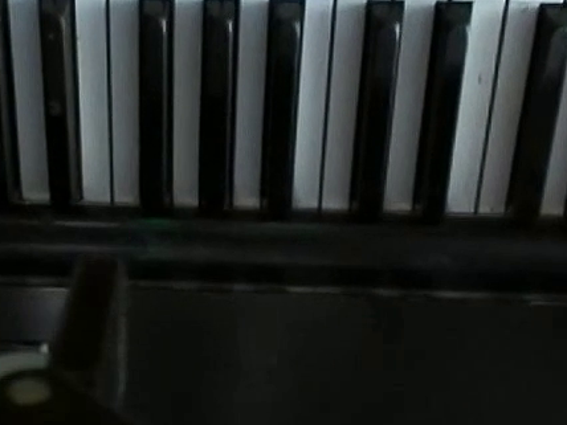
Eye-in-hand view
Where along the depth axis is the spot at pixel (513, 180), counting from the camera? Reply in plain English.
The spot at pixel (513, 180) lies at roughly 43.8 centimeters from the camera.
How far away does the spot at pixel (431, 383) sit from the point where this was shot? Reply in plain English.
The photo places the spot at pixel (431, 383) at a depth of 37.9 centimeters.
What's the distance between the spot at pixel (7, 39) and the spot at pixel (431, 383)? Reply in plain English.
The direct distance between the spot at pixel (7, 39) and the spot at pixel (431, 383) works out to 22.2 centimeters.
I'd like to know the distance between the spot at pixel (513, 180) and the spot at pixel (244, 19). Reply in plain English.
Between the spot at pixel (513, 180) and the spot at pixel (244, 19), the distance is 13.9 centimeters.
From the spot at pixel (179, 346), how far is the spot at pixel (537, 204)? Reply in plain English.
A string stretched from the spot at pixel (179, 346) to the spot at pixel (537, 204) would measure 17.2 centimeters.
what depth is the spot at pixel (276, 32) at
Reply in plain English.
Looking through the camera, the spot at pixel (276, 32) is about 40.2 centimeters away.
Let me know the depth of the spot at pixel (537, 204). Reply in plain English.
In this image, the depth of the spot at pixel (537, 204) is roughly 44.0 centimeters.
